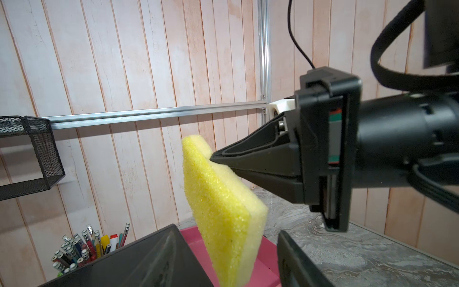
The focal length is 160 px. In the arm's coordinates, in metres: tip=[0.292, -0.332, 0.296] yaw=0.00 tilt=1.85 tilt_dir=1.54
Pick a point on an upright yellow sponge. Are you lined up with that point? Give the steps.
Upright yellow sponge: pixel (223, 211)
Going straight down, the gripper lands at: (225, 237)
Offset right in the image ~ 0.000 m
Offset up in the image ~ 0.009 m
Image right, in the arm's axes = (cos(yaw), sin(yaw)) = (cos(0.00), sin(0.00)) = (1.000, 0.000)
Image up, in the arm's axes = (-sin(yaw), cos(yaw)) = (0.000, 1.000)
Move = offset right * image right + offset up * image up = 0.000 * (1.000, 0.000) + 0.009 * (0.000, 1.000) = (0.000, 0.009) m
New position = tip + move = (0.292, -0.332) + (0.000, 0.009) = (0.292, -0.323) m
Distance to move = sqrt(0.000**2 + 0.009**2) = 0.009 m
Lined up (within 0.02 m)? 0.009 < 0.02, so yes
